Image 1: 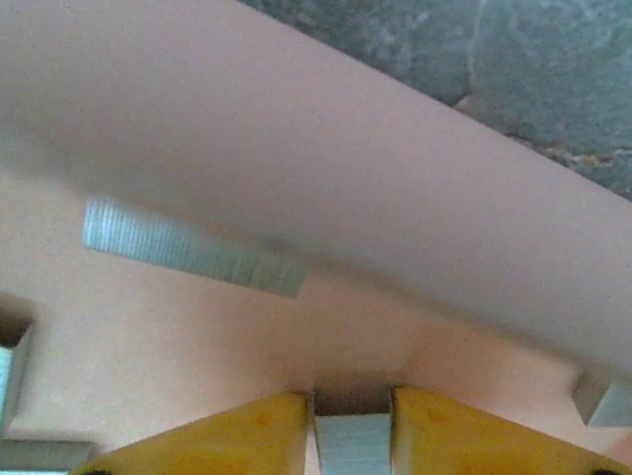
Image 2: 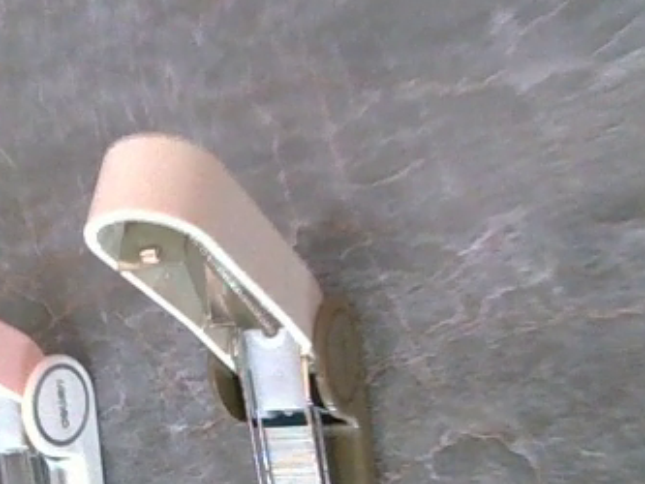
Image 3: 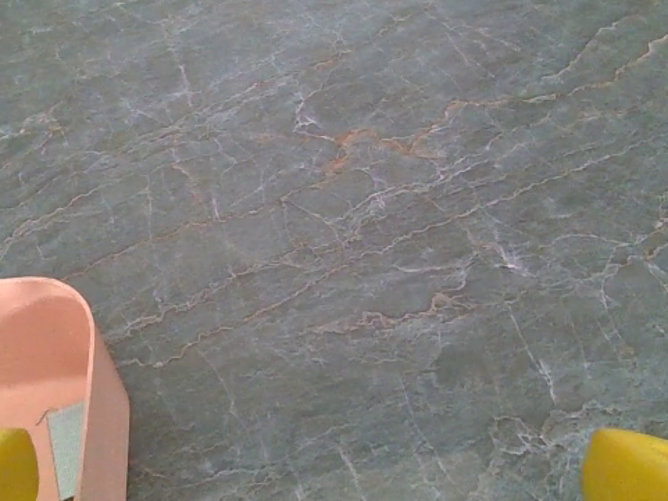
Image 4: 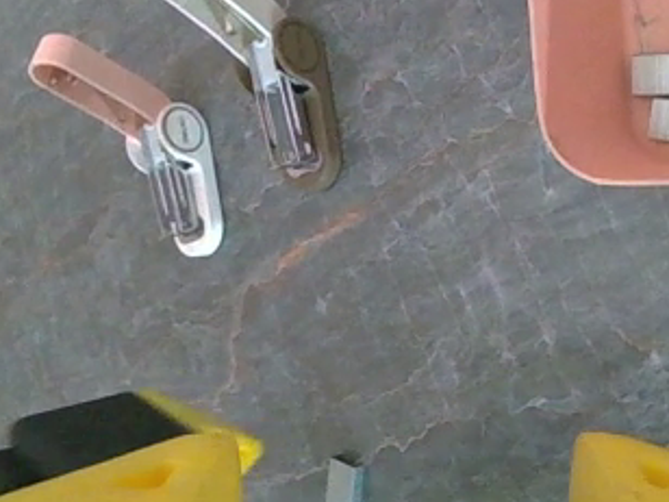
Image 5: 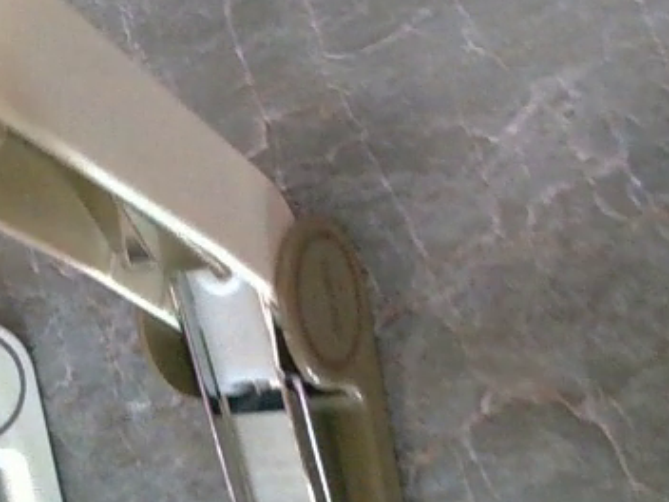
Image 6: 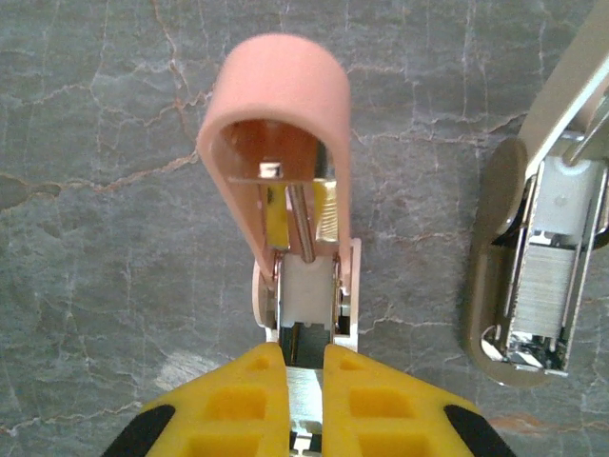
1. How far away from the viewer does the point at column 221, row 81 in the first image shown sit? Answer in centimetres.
Approx. 5.5 centimeters
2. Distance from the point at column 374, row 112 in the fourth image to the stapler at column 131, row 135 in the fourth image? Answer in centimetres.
Approx. 12.4 centimeters
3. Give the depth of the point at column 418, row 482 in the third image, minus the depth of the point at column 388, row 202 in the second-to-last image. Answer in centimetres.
2.3 centimeters
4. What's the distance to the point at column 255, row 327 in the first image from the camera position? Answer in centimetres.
Approx. 8.1 centimeters
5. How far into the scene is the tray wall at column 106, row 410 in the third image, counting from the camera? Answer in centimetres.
Approx. 12.5 centimeters
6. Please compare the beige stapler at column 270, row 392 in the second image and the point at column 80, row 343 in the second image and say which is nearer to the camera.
The beige stapler at column 270, row 392 in the second image
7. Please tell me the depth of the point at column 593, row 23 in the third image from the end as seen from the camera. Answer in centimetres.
Approx. 23.2 centimeters
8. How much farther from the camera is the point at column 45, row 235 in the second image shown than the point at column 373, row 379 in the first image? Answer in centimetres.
11.9 centimeters
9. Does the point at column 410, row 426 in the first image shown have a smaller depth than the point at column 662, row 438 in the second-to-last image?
Yes
